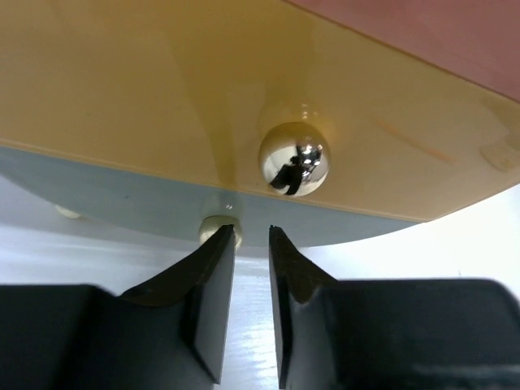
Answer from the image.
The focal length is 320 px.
the small round knob @ [295, 154] left/right of gripper:
right
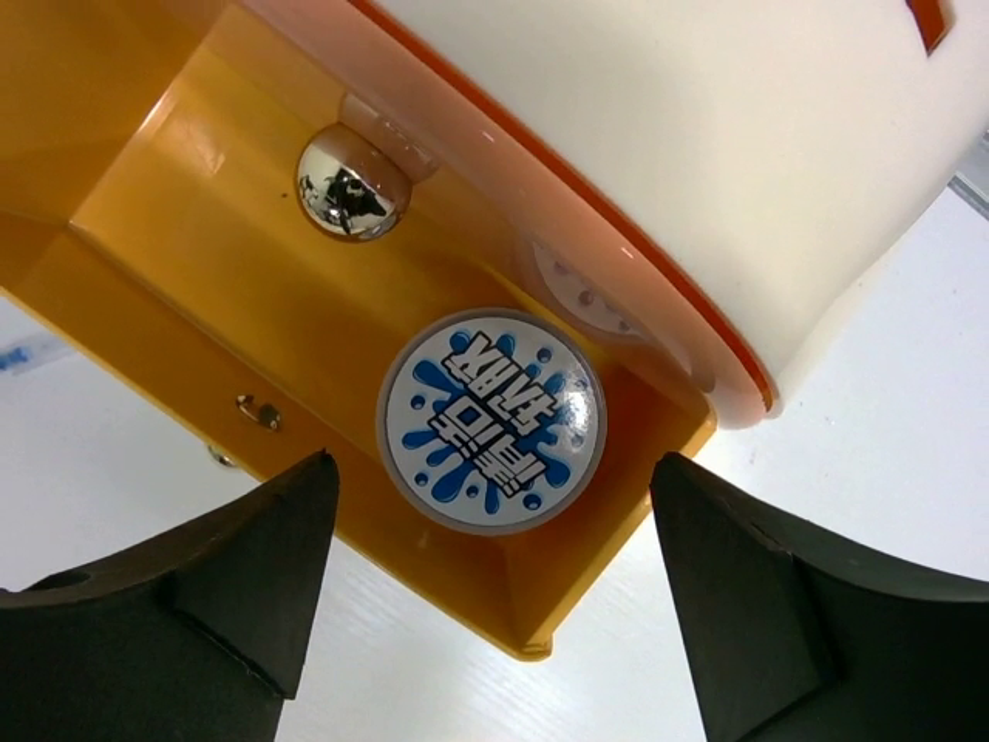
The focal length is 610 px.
the round knob @ [356, 194] left/right of gripper:
left
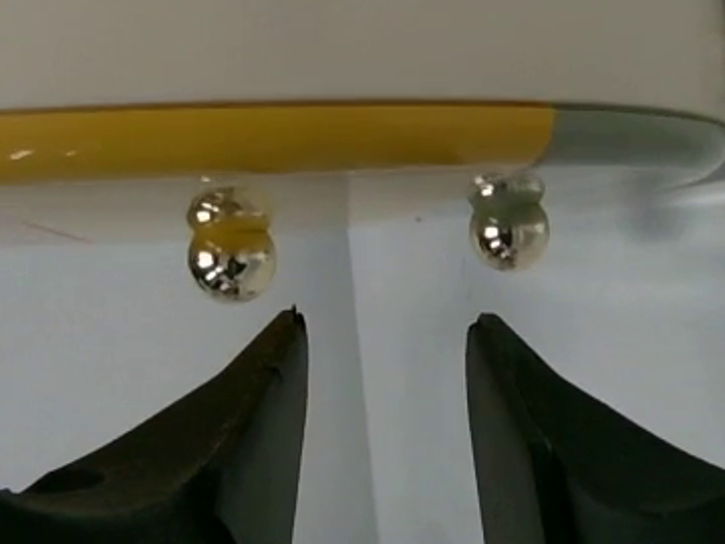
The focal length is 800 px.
the small round knob @ [510, 230] left/right of gripper:
right
